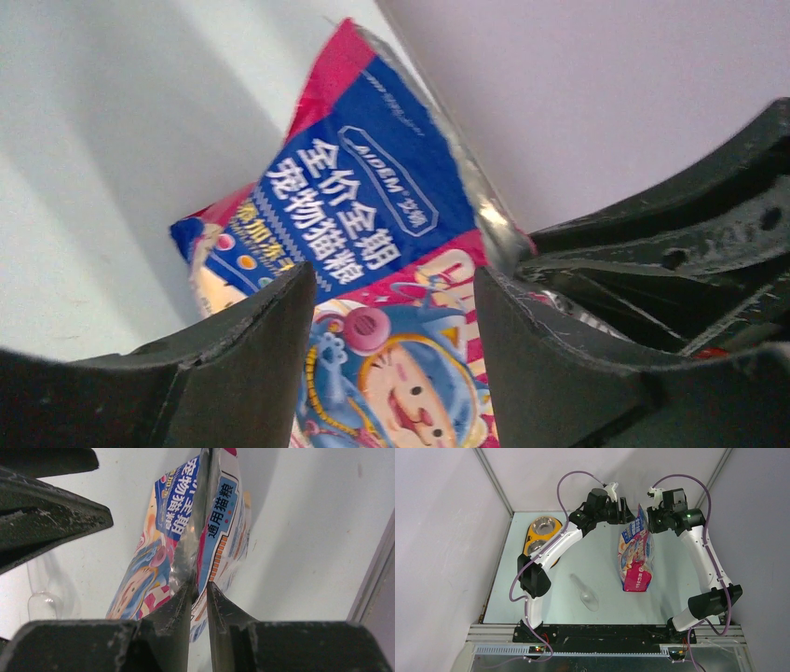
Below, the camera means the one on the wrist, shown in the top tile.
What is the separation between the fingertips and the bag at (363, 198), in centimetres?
About 8.1 centimetres from the bag at (363, 198).
